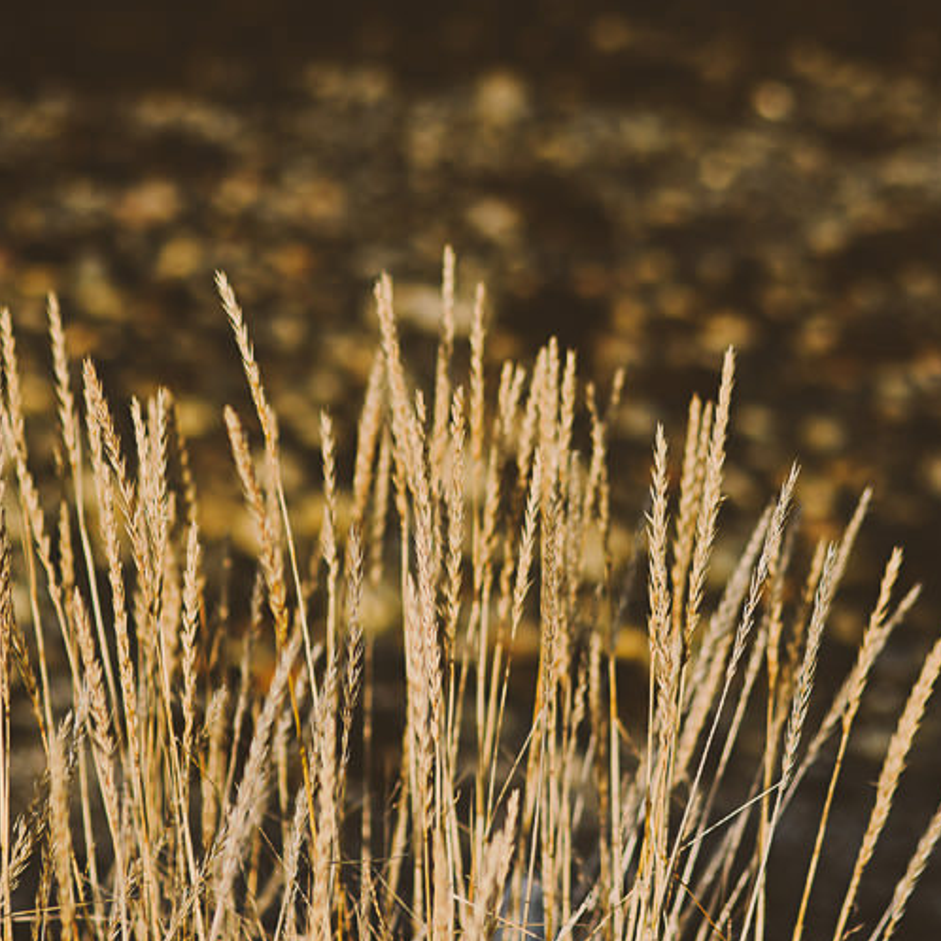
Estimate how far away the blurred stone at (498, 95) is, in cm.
576.2
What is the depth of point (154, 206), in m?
4.480
